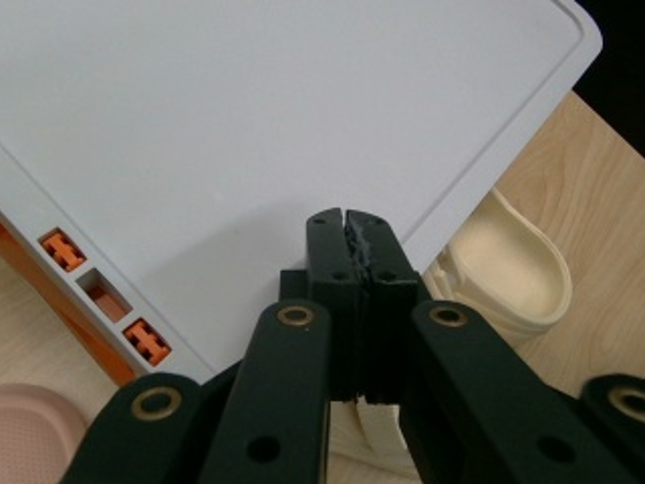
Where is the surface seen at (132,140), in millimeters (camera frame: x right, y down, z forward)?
(-48, -25, 107)

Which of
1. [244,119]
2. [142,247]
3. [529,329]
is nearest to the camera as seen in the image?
[142,247]

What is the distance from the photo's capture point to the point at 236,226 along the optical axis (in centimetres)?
10.8

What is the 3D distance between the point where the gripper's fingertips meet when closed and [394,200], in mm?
27

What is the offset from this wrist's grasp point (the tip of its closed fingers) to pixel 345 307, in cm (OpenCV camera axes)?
(0.0, 1.0, -3.4)

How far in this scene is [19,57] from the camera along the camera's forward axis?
0.344 ft

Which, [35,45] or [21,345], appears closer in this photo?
[35,45]

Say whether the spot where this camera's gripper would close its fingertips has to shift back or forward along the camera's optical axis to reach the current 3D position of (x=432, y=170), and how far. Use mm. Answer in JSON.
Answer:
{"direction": "forward", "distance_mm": 26}

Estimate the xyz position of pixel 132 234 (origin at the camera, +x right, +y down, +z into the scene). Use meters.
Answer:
(-0.043, -0.002, 0.097)

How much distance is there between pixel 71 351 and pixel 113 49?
180 mm

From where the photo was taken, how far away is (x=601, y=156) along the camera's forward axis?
47.0cm

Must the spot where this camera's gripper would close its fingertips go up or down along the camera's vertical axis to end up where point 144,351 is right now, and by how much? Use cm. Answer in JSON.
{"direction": "down", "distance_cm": 2.1}

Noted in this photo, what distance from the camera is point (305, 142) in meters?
0.13

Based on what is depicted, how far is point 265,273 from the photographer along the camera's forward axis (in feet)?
0.35

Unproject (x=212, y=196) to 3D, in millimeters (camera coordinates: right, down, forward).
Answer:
(-28, -11, 109)

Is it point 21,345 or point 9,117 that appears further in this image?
point 21,345

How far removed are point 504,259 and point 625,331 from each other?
0.12m

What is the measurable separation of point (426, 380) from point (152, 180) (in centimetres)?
7.7

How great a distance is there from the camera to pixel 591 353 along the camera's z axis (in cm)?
35.5

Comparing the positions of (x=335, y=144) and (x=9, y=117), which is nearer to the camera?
(x=9, y=117)

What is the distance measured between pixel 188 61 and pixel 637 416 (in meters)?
0.13

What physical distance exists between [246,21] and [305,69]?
24mm

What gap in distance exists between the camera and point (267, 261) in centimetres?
10.7

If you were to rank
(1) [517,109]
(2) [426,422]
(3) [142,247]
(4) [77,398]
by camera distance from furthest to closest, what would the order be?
(4) [77,398]
(1) [517,109]
(3) [142,247]
(2) [426,422]

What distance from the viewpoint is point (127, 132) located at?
0.11 meters

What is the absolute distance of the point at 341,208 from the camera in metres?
0.12

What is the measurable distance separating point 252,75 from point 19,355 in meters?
0.20
